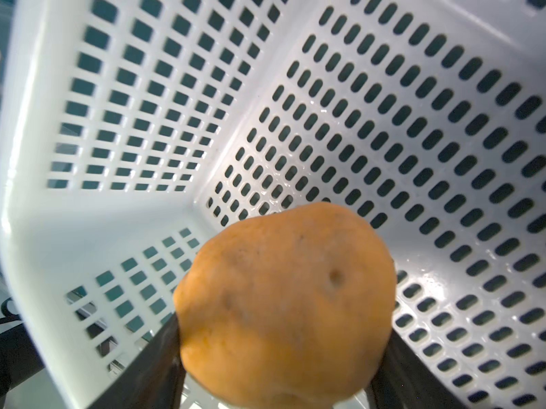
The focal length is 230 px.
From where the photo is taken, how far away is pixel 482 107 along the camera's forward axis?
0.11 meters

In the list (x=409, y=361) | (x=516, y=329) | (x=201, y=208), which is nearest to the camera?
(x=409, y=361)

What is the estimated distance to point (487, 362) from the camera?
129 millimetres

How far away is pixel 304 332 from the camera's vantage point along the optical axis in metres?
0.07

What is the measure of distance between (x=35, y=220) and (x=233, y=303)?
0.380ft

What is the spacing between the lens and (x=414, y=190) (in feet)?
0.42

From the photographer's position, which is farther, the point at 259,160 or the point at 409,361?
the point at 259,160

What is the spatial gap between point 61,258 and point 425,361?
21.1 cm

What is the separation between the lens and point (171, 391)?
0.274ft

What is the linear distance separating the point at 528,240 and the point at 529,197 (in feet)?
0.07

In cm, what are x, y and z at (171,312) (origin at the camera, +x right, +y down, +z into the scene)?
(-6.1, 5.9, 13.7)

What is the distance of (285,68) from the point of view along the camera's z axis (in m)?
0.14

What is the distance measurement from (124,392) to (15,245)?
10.0cm

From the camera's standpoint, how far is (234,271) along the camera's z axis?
7.7 cm

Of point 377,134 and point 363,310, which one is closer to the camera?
point 363,310

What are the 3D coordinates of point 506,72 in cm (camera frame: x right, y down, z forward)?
(10.7, -5.6, 10.4)

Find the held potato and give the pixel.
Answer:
(286, 301)

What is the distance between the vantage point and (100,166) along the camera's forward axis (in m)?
0.13
